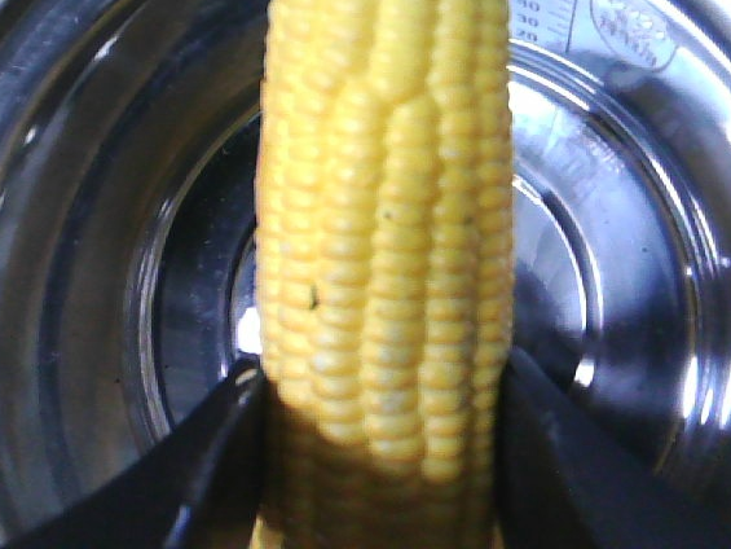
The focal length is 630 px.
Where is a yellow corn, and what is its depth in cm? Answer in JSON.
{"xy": [379, 225], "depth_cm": 8.6}
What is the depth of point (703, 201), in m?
0.170
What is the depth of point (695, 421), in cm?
17.3
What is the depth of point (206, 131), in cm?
21.1
